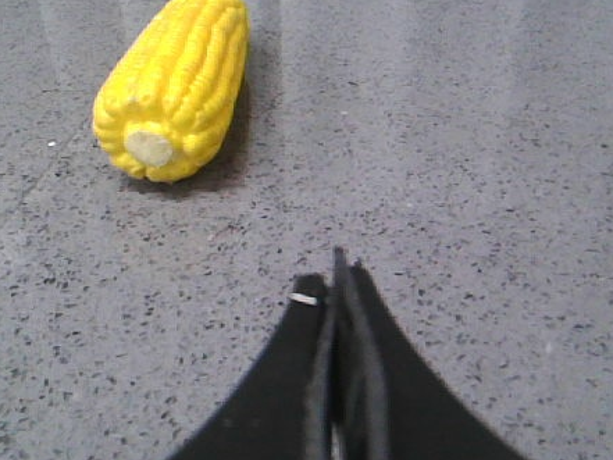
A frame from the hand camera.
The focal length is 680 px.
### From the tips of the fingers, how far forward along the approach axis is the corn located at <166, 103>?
0.141 m

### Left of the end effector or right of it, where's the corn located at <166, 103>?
Left

